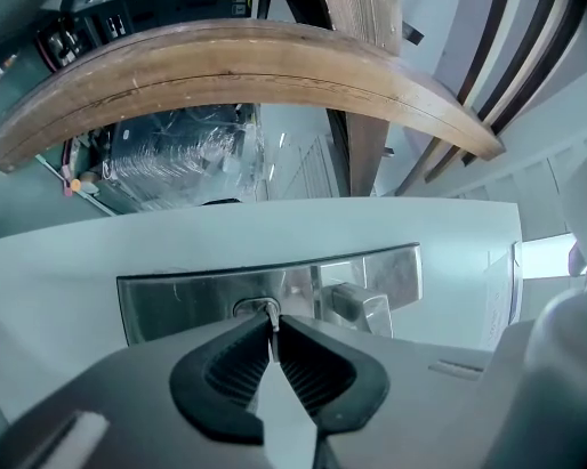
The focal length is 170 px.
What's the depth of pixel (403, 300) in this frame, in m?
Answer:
roughly 0.180 m
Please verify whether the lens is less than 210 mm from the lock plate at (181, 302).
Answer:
yes
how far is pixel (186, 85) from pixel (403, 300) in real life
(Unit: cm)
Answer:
roughly 50.9 cm
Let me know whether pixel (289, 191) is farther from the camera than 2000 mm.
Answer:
yes
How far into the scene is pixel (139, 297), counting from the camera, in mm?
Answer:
roughly 110 mm
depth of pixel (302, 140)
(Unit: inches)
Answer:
roughly 105.3 in
